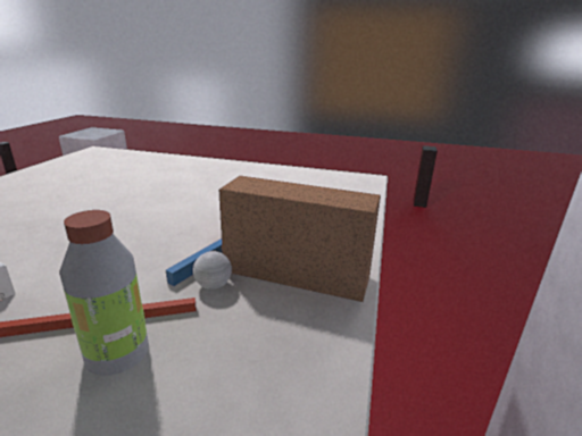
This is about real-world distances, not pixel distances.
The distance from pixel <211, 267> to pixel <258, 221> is 6.6 centimeters.
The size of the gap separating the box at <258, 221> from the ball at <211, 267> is 0.8 centimeters.
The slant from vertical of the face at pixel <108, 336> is 0 degrees.
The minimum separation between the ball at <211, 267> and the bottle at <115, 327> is 7.1 centimeters.
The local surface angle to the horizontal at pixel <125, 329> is 90 degrees.
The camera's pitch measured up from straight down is 65 degrees.
